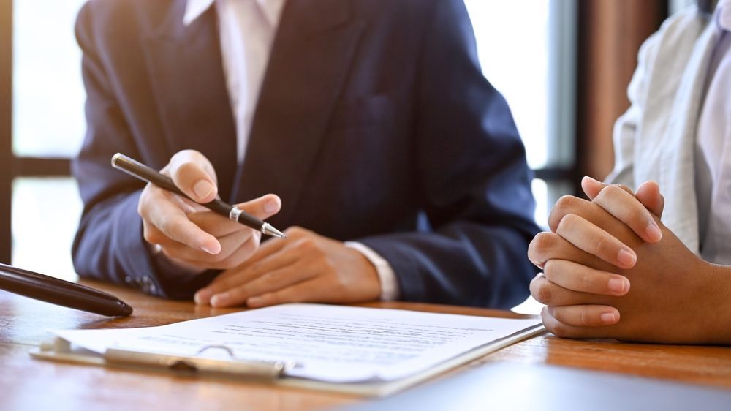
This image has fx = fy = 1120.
Range to the metal clipboard clip near (202,363)? I need it in centimeters. Leave out the unit. -> 61.8
how long is the clipboard near (260,368) actually, not in the image
I need it in centimeters. Leave out the unit. -> 28.3
Which would be longer on a tape measure, the white document paper near (316,341) or the metal clipboard clip near (202,363)? -> white document paper
Depth of the clipboard near (260,368) from the viewer? I need it in centimeters. Leave out the unit. -> 60.2
